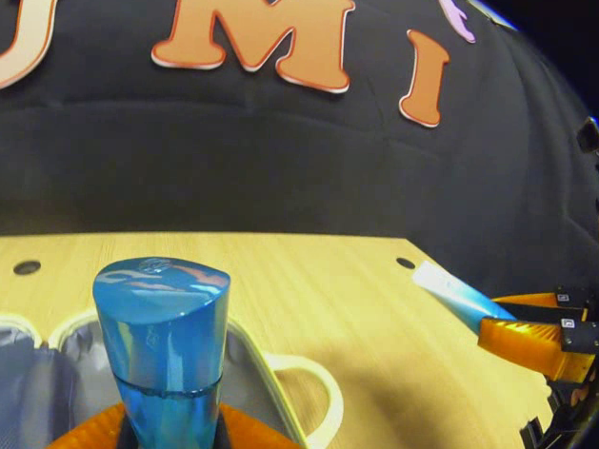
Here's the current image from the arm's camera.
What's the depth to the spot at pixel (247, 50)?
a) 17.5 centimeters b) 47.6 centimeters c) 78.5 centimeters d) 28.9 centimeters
b) 47.6 centimeters

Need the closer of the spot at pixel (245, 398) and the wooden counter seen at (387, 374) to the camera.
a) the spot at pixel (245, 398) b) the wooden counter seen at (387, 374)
a) the spot at pixel (245, 398)

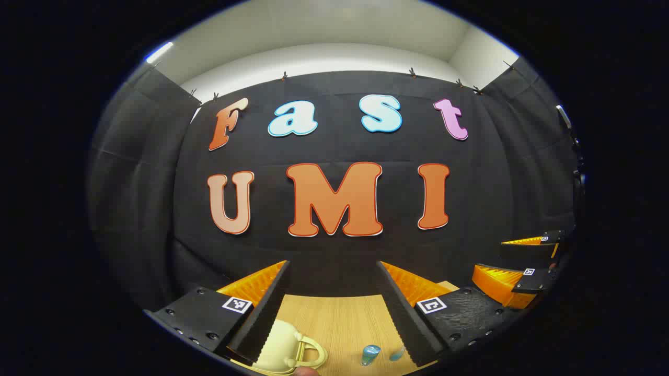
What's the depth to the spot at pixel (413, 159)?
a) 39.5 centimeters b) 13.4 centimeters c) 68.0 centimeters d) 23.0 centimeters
c) 68.0 centimeters

